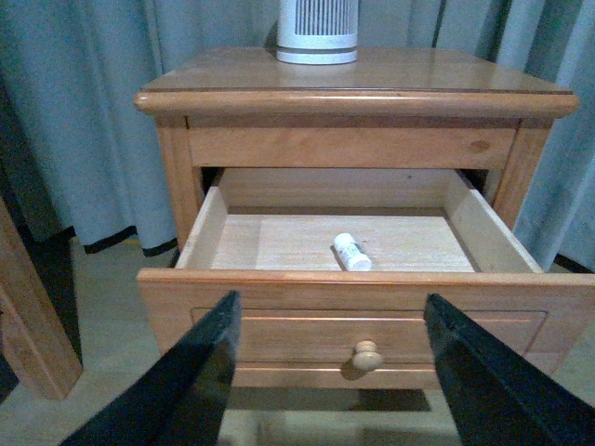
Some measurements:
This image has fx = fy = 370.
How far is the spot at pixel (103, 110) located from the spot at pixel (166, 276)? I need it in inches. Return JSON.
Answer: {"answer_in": 25.7}
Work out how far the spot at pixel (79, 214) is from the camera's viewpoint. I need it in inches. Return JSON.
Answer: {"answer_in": 33.6}
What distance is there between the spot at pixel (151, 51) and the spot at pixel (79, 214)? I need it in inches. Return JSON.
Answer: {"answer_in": 15.9}
